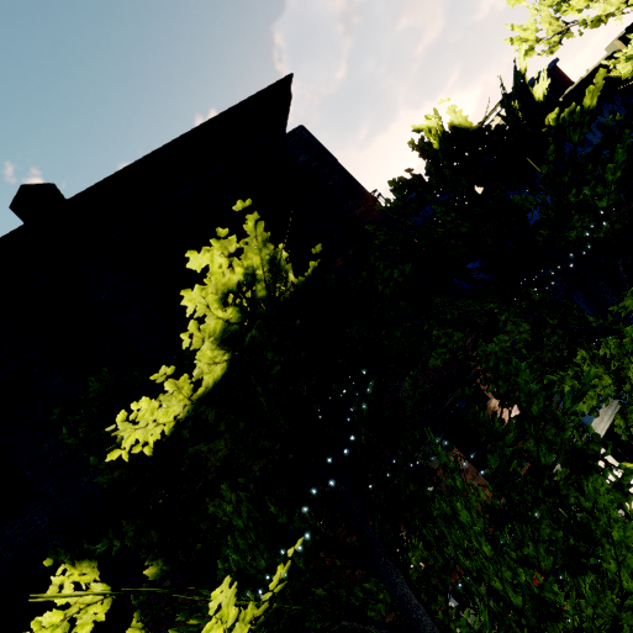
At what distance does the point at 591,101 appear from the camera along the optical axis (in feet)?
13.8

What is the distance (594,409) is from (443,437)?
11.3 ft

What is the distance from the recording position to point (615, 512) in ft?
10.5

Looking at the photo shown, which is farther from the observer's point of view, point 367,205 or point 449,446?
point 367,205

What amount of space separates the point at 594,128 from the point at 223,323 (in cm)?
1584

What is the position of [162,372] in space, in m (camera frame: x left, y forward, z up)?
(1.25, 3.26, -0.43)

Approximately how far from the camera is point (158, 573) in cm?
370

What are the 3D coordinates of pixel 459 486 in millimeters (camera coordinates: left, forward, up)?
(-1338, 3808, -1568)

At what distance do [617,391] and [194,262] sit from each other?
5502mm

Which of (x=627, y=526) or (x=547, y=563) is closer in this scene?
(x=547, y=563)

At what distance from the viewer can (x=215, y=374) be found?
11.9 feet

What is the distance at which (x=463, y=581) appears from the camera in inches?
197

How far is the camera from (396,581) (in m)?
4.41

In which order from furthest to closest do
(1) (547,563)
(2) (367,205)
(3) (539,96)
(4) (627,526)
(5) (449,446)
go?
(2) (367,205), (5) (449,446), (3) (539,96), (4) (627,526), (1) (547,563)

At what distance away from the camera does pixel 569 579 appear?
12.6 ft

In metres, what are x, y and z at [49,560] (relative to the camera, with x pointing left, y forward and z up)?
(2.27, 3.59, -2.05)

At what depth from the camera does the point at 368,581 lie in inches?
224

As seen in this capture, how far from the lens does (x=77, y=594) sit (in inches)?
124

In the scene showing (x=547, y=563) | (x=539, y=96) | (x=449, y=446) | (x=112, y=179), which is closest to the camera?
(x=547, y=563)

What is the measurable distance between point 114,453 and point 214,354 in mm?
1044

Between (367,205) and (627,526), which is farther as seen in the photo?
(367,205)

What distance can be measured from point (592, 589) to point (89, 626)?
4.29 m

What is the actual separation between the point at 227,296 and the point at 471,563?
11.3 feet
